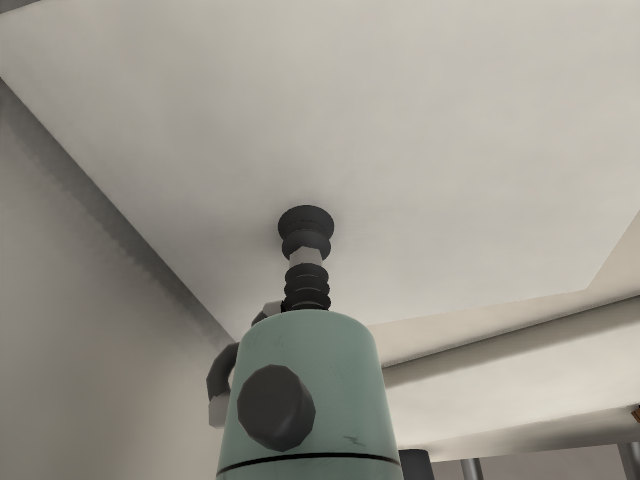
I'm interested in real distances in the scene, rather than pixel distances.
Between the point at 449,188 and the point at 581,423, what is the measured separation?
64.6 cm

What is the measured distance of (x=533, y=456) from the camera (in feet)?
8.717

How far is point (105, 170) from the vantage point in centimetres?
10.2

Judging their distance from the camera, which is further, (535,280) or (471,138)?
(535,280)

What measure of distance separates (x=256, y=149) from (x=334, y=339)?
0.227ft

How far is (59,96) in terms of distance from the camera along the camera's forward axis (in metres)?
0.085

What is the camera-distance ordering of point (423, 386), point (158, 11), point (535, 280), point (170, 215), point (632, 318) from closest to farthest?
point (158, 11) → point (170, 215) → point (535, 280) → point (632, 318) → point (423, 386)

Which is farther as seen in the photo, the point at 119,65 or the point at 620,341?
the point at 620,341

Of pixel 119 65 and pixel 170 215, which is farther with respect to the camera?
pixel 170 215

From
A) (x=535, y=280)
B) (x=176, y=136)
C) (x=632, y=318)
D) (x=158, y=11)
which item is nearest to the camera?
(x=158, y=11)

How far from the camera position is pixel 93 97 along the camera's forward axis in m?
0.086

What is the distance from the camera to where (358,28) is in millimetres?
78

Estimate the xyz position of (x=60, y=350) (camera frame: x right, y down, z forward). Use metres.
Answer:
(-0.085, 0.036, 0.093)

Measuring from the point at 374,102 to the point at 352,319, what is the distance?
0.068m

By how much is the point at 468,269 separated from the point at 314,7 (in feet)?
0.440

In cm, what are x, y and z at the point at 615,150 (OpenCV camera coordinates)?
(11.2, -3.4, 10.7)

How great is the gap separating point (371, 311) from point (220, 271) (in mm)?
91

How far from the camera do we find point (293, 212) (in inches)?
4.61

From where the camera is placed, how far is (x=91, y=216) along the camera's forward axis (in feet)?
0.372

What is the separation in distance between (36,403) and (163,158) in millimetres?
84

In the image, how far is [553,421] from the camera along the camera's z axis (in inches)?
18.66

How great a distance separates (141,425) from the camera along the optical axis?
0.386ft

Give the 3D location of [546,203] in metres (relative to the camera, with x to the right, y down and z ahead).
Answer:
(0.098, -0.016, 0.123)
